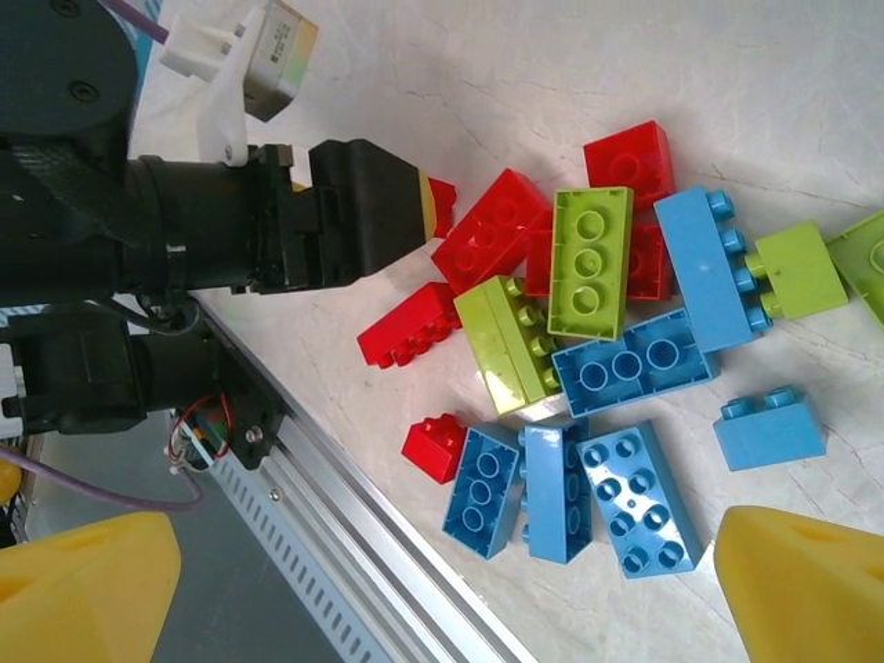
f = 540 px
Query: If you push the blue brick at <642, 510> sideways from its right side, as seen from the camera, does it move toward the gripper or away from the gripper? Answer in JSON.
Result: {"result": "toward the gripper"}
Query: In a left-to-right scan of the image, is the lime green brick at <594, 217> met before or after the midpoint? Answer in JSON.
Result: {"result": "after"}
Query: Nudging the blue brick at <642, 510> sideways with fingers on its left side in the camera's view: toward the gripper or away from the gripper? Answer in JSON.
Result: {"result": "away from the gripper"}
